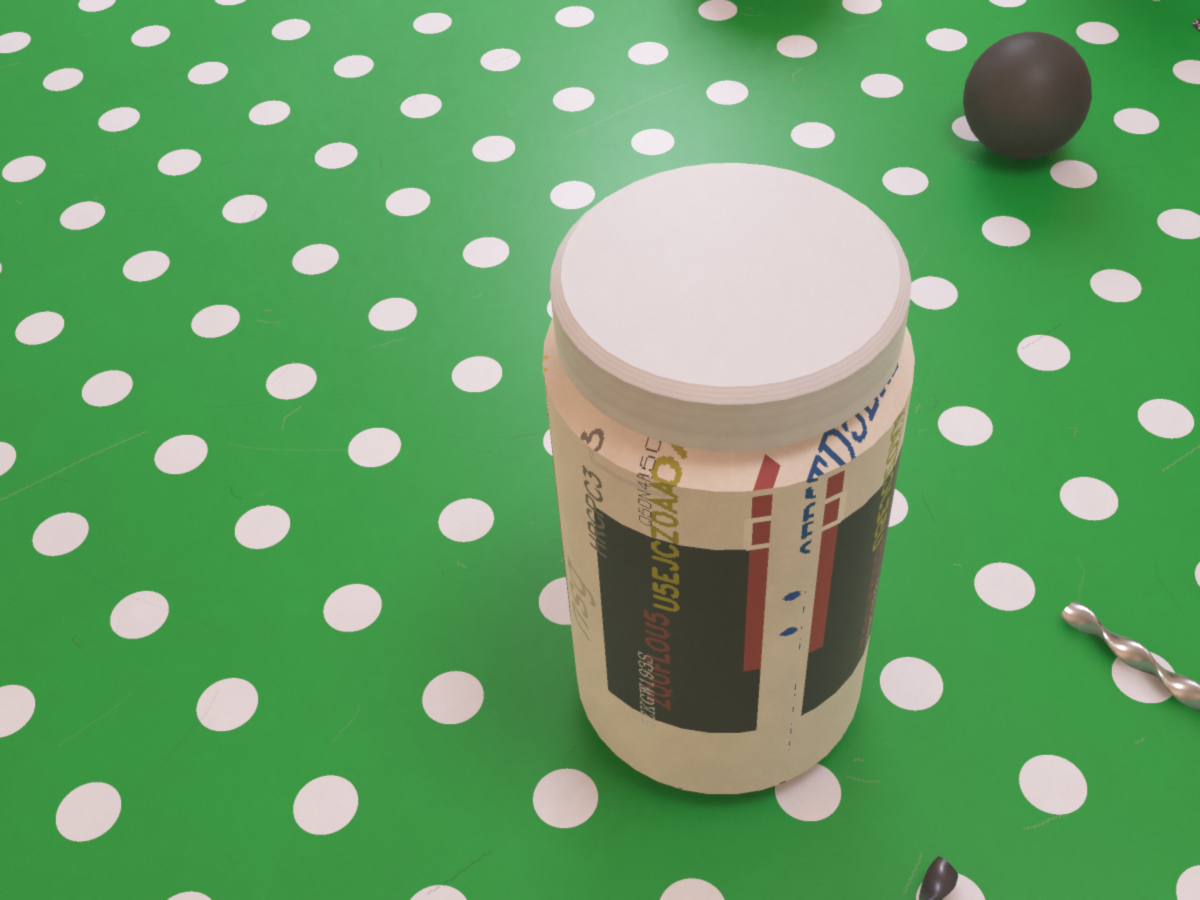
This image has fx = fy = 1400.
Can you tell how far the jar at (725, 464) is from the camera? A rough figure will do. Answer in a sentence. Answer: The camera's distance to the jar at (725, 464) comes out to 231 mm.
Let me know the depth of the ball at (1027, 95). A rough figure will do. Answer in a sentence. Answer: The depth of the ball at (1027, 95) is 433 mm.
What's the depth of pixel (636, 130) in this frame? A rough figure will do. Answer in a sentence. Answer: Looking through the camera, pixel (636, 130) is about 483 mm away.
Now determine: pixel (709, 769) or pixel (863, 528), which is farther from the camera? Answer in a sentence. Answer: Of pixel (709, 769) and pixel (863, 528), the one sitting further away is pixel (709, 769).
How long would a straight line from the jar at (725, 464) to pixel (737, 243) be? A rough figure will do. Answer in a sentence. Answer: A string stretched from the jar at (725, 464) to pixel (737, 243) would measure 40 mm.
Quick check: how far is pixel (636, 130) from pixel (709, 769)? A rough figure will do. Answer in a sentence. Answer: The 3D distance between pixel (636, 130) and pixel (709, 769) comes to 256 mm.
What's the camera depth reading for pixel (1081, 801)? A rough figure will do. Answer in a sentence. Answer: In this image, the depth of pixel (1081, 801) is roughly 309 mm.
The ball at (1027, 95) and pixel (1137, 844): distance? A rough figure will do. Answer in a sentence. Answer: The real-world distance between the ball at (1027, 95) and pixel (1137, 844) is approximately 235 mm.
